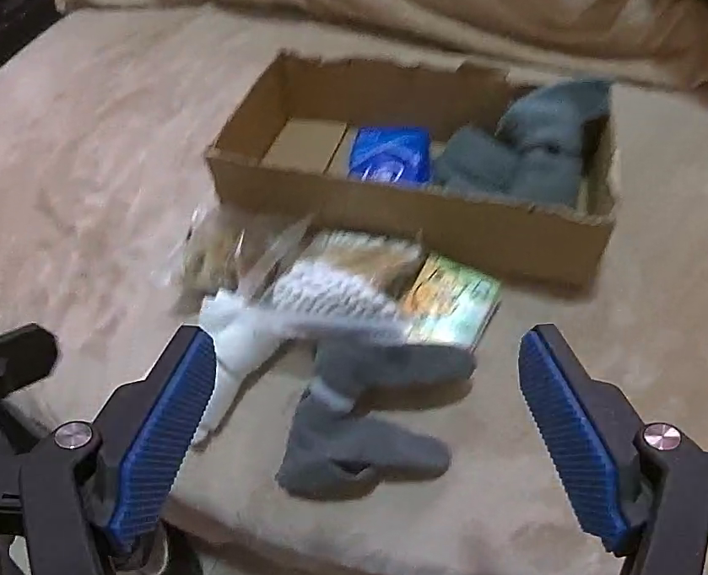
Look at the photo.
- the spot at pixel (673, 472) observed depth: 2.8 in
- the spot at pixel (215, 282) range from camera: 12.5 in
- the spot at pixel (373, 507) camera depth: 10.7 in
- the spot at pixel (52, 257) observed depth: 14.8 in
